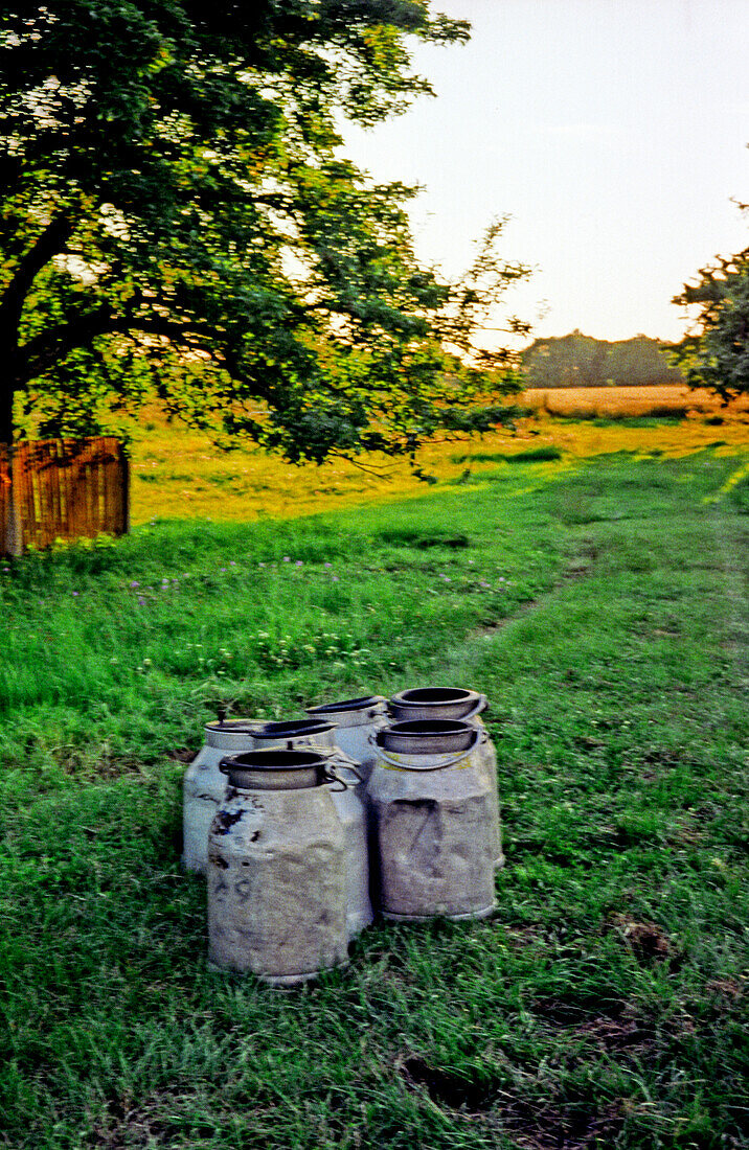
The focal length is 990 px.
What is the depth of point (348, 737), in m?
3.375
